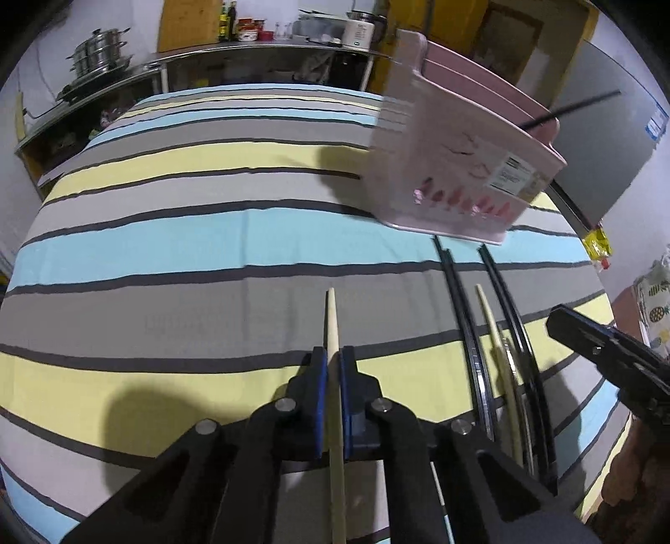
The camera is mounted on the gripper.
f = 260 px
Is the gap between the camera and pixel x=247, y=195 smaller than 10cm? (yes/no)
No
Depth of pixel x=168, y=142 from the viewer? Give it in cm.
19.5
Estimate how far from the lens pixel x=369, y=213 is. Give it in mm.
189
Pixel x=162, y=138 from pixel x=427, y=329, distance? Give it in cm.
30.8
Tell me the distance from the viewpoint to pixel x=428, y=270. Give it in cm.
17.1
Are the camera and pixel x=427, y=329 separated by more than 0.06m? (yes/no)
Yes
